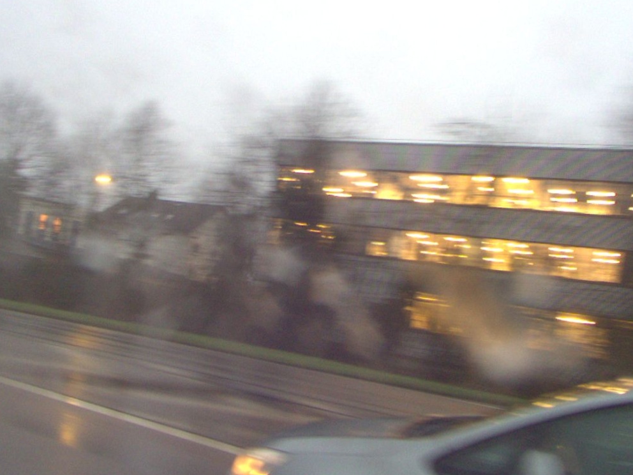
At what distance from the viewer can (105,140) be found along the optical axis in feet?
100

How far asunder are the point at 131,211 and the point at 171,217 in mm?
2991

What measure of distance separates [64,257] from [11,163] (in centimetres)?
1076

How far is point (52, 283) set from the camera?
28.4 metres

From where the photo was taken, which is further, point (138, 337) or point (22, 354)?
point (138, 337)

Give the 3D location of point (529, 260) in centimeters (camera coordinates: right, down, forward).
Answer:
(726, 77, 2196)

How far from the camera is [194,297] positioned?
24716 mm

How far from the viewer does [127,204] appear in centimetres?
3053

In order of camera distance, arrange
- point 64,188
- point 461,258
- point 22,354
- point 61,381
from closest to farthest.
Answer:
1. point 61,381
2. point 22,354
3. point 461,258
4. point 64,188

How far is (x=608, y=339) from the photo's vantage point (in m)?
21.4

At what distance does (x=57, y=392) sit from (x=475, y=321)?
15564 millimetres

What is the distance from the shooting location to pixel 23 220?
3099 cm

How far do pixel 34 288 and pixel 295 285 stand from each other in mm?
13879

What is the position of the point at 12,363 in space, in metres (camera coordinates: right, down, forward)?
(-4.75, 1.88, 9.45)

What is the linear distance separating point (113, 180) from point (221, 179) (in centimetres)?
616

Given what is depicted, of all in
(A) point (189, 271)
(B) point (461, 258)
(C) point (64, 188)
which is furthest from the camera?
(C) point (64, 188)

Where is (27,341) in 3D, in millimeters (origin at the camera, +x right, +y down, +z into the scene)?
(-6026, 2065, 12664)

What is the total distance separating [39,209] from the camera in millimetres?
30164

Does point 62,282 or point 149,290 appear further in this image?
point 149,290

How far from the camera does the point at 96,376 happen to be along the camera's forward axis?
9625 millimetres

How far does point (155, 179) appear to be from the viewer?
27383 mm

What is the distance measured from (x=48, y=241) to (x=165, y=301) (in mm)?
7660

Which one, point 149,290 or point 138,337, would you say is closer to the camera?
point 138,337
